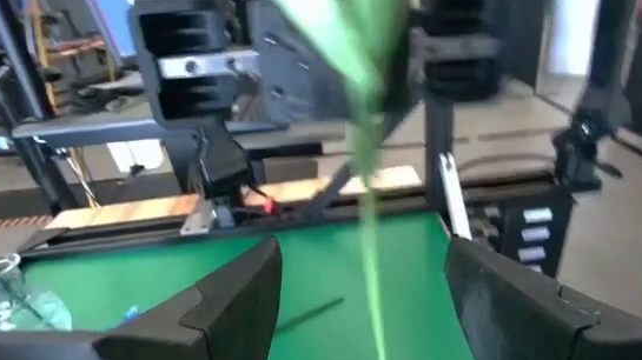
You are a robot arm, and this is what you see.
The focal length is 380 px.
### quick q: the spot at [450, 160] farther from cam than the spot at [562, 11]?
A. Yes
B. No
B

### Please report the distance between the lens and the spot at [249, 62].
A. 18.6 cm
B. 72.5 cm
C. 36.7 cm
A

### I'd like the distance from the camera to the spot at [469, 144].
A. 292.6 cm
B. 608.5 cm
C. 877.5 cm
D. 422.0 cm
A

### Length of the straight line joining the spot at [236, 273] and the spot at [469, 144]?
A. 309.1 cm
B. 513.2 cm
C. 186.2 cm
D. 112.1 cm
A

